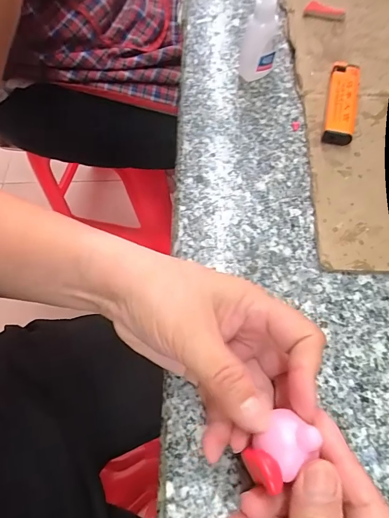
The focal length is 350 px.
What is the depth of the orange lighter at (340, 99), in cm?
29.1
